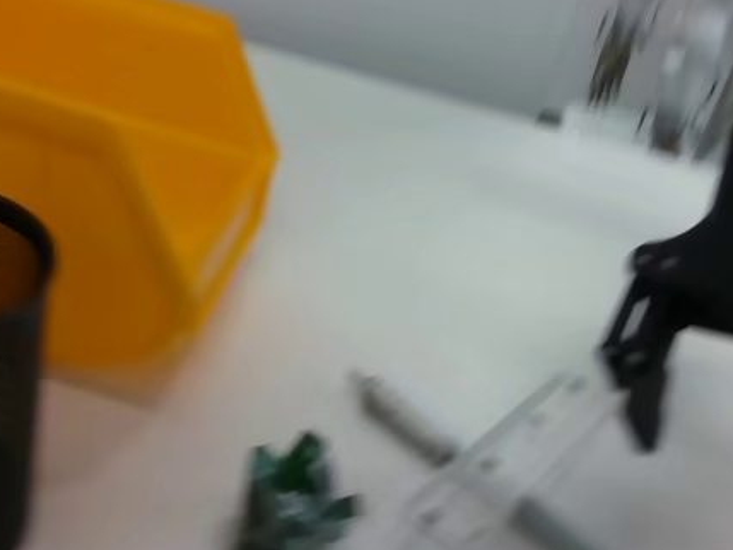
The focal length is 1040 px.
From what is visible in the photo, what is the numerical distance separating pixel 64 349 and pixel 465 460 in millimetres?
165

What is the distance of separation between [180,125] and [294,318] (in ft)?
0.350

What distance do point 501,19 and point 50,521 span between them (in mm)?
592

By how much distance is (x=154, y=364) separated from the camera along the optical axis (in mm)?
438

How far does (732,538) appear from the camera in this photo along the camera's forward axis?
1.400 feet

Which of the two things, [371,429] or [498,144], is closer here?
[371,429]

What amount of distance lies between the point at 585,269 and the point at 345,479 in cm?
25.2

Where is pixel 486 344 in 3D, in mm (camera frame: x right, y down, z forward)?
(58, 34, 510)

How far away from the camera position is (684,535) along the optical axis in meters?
0.422

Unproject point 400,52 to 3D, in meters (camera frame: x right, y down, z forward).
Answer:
(0.028, -0.183, 0.848)

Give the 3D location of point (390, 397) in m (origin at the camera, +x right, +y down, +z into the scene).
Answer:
(0.010, 0.052, 0.441)

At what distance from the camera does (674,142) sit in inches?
73.62

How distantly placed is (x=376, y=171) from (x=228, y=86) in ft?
0.626

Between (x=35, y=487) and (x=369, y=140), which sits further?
(x=369, y=140)

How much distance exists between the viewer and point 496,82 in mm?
854

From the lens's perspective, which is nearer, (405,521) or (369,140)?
(405,521)

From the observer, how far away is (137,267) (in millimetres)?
382

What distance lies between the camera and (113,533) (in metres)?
0.356

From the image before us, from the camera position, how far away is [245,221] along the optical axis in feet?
1.578

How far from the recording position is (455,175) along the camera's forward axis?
675 millimetres

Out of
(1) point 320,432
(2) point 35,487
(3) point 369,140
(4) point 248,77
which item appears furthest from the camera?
(3) point 369,140

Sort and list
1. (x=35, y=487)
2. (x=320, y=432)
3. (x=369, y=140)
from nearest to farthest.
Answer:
(x=35, y=487) < (x=320, y=432) < (x=369, y=140)

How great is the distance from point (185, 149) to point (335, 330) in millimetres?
112
